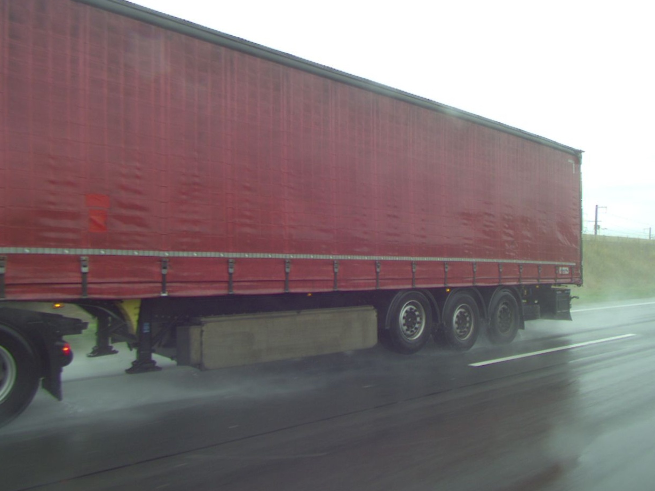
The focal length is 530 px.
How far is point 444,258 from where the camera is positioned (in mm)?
8507

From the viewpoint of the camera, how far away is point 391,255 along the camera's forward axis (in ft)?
25.3

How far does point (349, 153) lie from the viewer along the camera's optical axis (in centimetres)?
723

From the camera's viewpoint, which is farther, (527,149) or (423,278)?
(527,149)

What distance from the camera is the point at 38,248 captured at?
4.83m

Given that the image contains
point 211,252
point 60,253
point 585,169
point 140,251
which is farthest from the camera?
point 585,169

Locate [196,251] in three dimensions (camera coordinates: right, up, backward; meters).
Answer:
(-1.42, -0.06, -5.80)

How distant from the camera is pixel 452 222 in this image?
8.70 m

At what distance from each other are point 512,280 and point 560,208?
235 cm

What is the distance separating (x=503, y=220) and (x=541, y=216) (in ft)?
4.45

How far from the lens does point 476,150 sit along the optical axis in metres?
9.22

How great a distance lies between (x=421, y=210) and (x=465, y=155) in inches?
60.8

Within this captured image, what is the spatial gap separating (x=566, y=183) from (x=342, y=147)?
634 cm

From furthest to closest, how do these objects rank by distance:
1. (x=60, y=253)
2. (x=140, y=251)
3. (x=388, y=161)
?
1. (x=388, y=161)
2. (x=140, y=251)
3. (x=60, y=253)

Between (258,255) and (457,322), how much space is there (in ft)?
12.8

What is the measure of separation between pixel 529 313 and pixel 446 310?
229cm

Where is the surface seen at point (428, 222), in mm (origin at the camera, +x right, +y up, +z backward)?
(1602, 339, -8322)

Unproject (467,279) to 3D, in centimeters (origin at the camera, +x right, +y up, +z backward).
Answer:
(238, -56, -891)

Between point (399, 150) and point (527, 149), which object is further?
point (527, 149)

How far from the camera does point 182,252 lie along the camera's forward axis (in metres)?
5.71

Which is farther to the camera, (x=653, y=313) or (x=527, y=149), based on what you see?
(x=653, y=313)

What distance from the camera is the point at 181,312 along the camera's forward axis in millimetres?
5944

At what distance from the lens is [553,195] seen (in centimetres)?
1084
